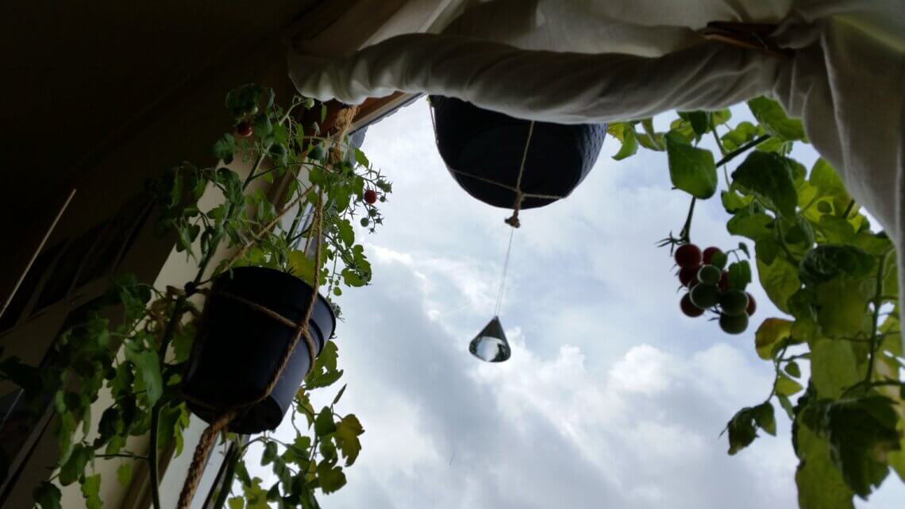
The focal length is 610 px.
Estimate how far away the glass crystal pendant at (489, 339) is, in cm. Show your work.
Edge pixels: (494, 316), (494, 363)
True span: about 5.7 cm
Span in the image = 363 - 316 = 47 px
Depth = focal length * true span / span in the image = 610 * 5.7 / 47 = 74.0 cm
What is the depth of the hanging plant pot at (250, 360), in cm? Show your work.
Edge pixels: (289, 273), (229, 430)
True span: about 19.9 cm
Span in the image = sqrt((289 - 229)^2 + (430 - 273)^2) = 168 px
Depth = focal length * true span / span in the image = 610 * 19.9 / 168 = 72.3 cm
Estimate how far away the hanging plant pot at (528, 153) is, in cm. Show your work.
Edge pixels: (428, 101), (606, 133)
True span: about 22.1 cm
Span in the image = sqrt((606 - 428)^2 + (133 - 101)^2) = 181 px
Depth = focal length * true span / span in the image = 610 * 22.1 / 181 = 74.5 cm
